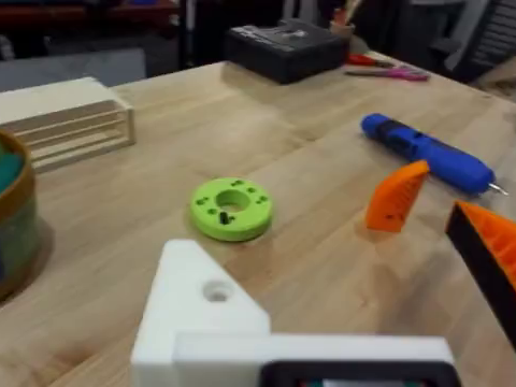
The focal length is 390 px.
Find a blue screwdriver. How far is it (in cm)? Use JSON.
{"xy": [457, 167], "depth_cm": 51.4}
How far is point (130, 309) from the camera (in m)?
0.323
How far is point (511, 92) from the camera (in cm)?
140.8
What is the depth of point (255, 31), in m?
0.780
